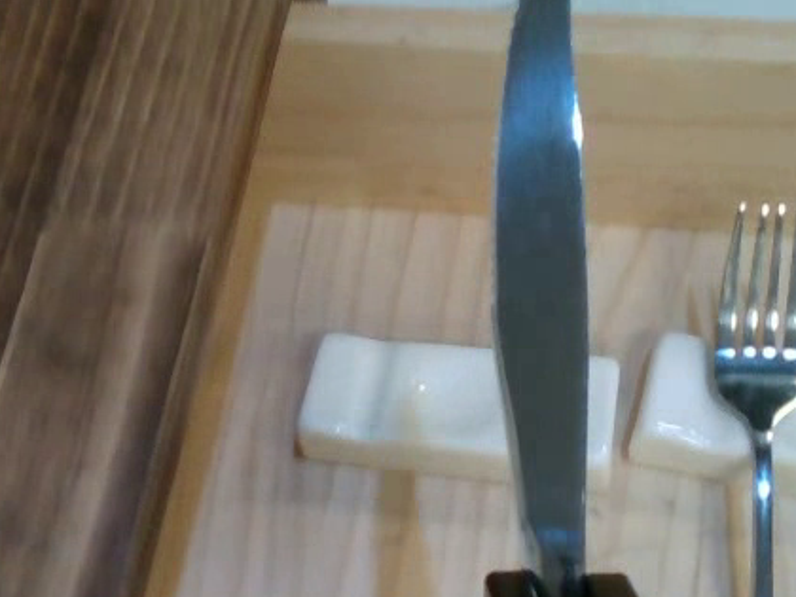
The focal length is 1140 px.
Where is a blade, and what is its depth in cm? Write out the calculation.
Location: (541, 226)
Edge pixels: (496, 291), (587, 288)
Size in pixels = sqrt((587 - 496)^2 + (291 - 288)^2) = 91 px
Actual size: about 1.3 cm
Depth = focal length * actual size / size in pixels = 1140 * 1.3 / 91 = 16.3 cm
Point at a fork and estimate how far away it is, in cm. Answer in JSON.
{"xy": [757, 368], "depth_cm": 36.2}
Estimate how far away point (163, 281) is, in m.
0.308
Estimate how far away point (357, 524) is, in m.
0.390
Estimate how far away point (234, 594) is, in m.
0.387
